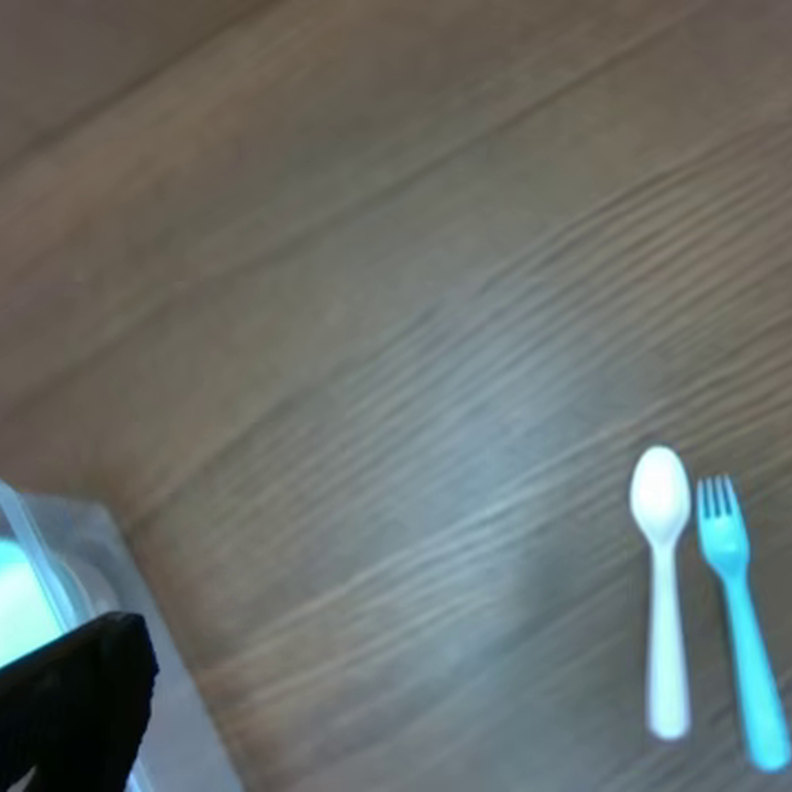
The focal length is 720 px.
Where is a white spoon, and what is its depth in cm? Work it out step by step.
Pixel: (658, 496)
Edge pixels: (660, 447), (660, 735)
Span in pixels = 735 - 447 = 288 px
Real span: about 15.8 cm
Depth = focal length * real span / span in pixels = 720 * 15.8 / 288 = 39.5 cm
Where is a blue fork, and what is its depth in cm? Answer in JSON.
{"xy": [718, 507], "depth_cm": 40.6}
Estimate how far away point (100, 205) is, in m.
0.49
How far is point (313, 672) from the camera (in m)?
0.42
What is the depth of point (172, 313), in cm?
47.2
